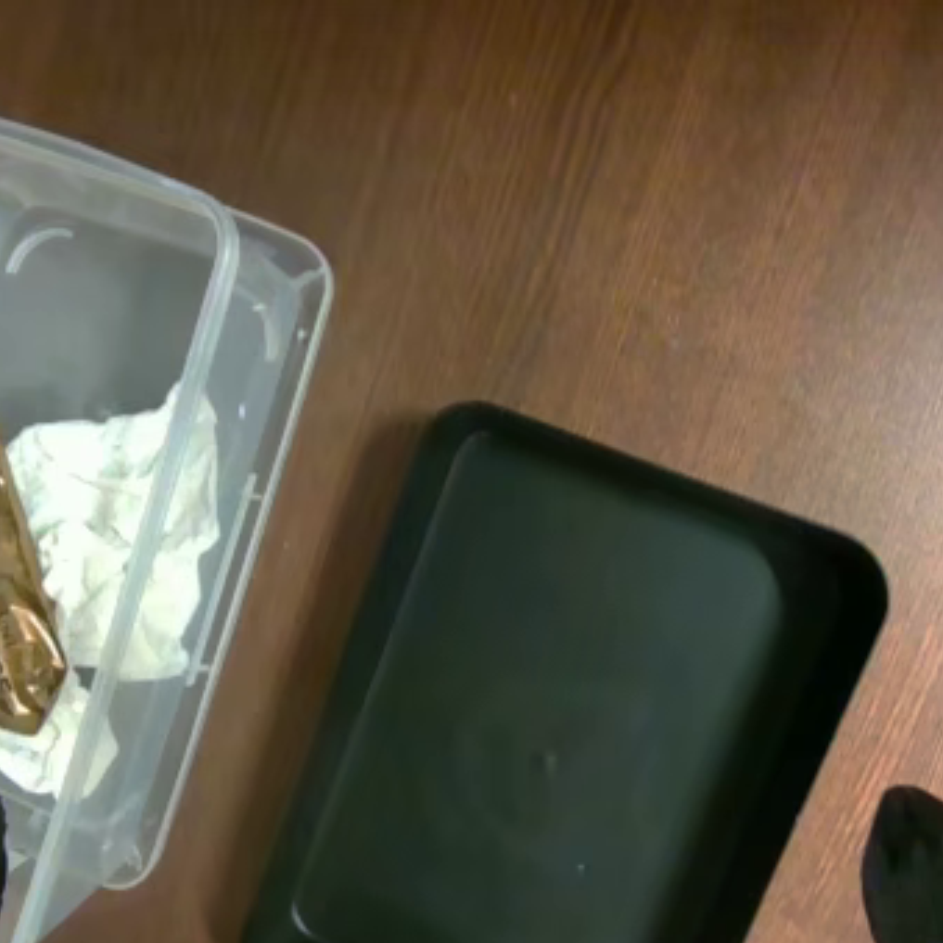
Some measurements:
From the lens, the black tray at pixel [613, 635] is about 38.4 cm away.
With respect to the gripper tips, the lateral displacement of the black tray is 7.7 cm to the right.
